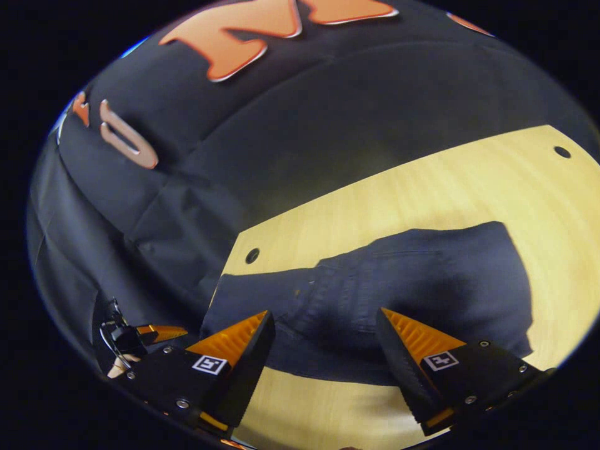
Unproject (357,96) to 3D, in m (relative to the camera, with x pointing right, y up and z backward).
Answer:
(0.091, 0.250, -0.264)

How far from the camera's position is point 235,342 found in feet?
0.308

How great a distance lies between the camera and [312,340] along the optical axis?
219 millimetres

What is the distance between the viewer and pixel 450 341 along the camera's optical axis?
6.8 centimetres

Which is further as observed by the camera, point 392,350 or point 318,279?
point 318,279

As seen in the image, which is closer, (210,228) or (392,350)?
(392,350)

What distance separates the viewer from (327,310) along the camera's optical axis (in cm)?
24.1

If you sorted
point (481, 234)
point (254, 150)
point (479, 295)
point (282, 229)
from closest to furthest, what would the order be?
1. point (479, 295)
2. point (481, 234)
3. point (254, 150)
4. point (282, 229)

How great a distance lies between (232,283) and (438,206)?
1.578 ft

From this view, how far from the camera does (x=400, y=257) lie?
0.707 ft

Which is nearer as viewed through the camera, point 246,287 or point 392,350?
point 392,350

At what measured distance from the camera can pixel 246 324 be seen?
0.389 feet

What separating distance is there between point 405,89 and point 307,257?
40.6cm

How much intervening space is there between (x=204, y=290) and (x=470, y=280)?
81.3 cm

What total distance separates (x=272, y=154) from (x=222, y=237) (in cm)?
36.5

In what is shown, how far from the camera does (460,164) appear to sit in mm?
282

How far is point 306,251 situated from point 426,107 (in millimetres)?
405

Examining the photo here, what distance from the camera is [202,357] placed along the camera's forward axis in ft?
0.220

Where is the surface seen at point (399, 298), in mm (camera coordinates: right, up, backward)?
(107, -91, -185)

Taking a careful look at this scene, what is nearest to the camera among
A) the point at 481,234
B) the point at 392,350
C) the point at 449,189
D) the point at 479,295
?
the point at 392,350

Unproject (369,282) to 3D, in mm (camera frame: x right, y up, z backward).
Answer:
(85, -80, -225)

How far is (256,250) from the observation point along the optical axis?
0.524m

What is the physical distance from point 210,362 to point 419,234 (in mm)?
257
